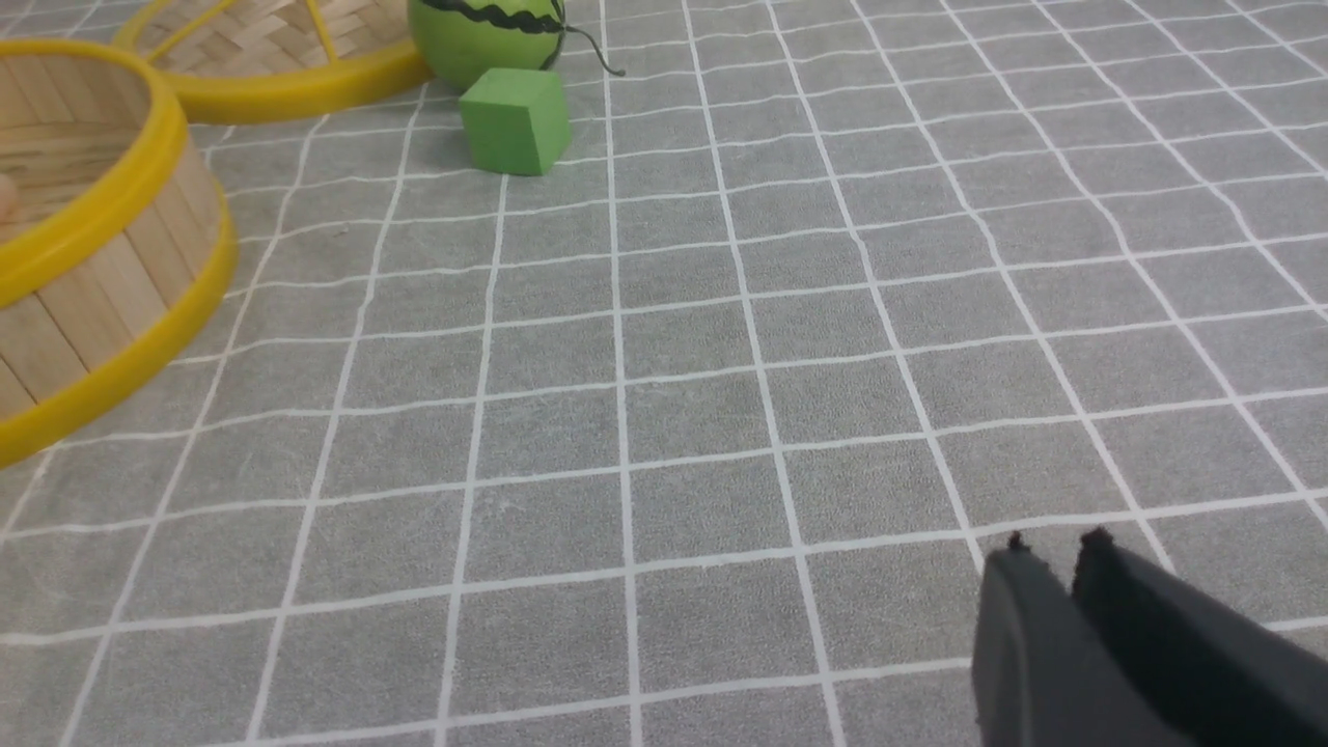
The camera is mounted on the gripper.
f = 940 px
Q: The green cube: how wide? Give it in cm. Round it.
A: 5 centimeters
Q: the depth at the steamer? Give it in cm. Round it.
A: 32 centimeters
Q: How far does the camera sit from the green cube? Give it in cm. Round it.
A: 42 centimeters
